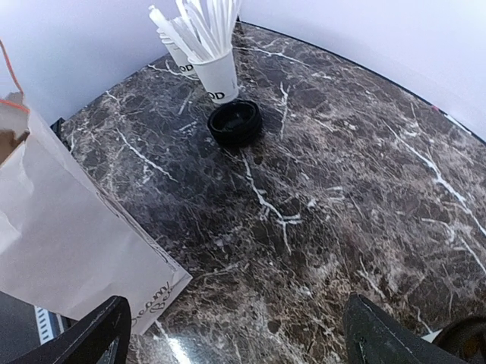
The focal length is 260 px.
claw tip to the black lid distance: 375 mm.
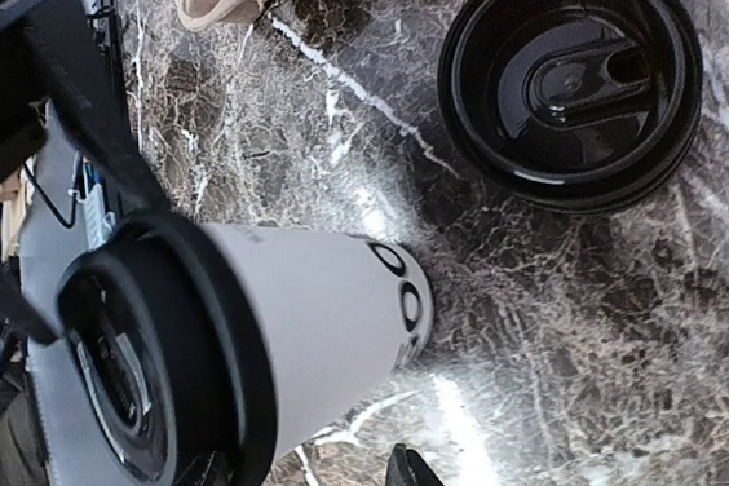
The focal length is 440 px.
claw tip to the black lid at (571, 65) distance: 147 mm.
